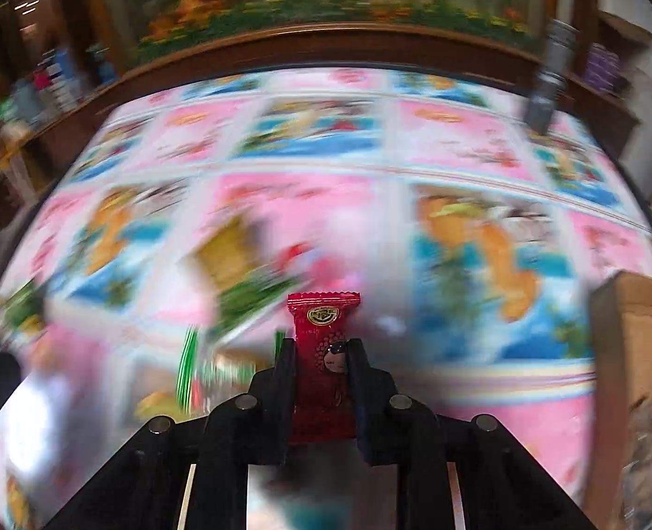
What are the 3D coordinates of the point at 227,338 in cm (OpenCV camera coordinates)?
(-5.0, 3.7, 13.7)

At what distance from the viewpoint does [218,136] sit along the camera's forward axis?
25.3 centimetres

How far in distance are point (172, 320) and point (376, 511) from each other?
14.4 centimetres

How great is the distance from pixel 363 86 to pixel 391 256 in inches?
9.86

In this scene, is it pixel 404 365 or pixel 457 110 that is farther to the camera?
pixel 457 110

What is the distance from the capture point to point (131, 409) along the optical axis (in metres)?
0.114

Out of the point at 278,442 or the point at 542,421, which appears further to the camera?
the point at 542,421

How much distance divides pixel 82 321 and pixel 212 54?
3.562 ft

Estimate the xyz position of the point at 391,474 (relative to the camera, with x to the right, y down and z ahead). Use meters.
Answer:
(0.029, 0.089, 0.096)

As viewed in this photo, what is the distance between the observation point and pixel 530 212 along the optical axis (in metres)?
0.175

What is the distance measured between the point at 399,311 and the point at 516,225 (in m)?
0.114

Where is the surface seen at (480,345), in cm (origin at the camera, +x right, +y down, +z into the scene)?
(7.8, 4.0, 12.6)

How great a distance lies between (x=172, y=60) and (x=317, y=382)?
1230 millimetres

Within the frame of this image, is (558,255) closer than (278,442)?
No

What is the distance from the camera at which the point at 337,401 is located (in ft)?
0.336

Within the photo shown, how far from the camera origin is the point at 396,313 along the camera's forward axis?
0.139 metres

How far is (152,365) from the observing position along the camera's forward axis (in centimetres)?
12.9

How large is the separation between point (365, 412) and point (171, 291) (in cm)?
13.5

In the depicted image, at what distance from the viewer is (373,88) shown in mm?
291

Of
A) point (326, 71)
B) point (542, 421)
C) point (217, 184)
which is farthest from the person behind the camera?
point (326, 71)

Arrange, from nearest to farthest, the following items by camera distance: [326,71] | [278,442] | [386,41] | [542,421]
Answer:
1. [278,442]
2. [542,421]
3. [326,71]
4. [386,41]

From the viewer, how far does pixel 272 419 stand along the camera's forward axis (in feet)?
0.234

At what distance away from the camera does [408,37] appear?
29.46 inches
